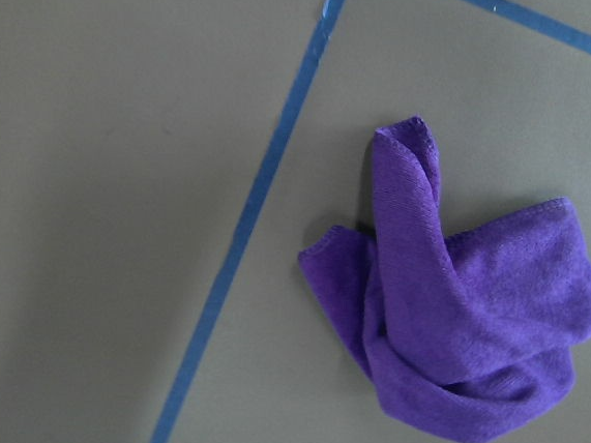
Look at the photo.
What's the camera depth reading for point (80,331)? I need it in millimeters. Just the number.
280

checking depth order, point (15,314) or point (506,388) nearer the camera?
point (506,388)

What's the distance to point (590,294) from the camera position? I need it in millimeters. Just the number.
265

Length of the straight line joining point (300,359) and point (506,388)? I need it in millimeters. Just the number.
113

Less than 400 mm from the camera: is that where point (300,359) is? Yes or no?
yes

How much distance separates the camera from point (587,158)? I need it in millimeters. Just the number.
291

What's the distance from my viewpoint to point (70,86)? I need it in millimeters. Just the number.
269

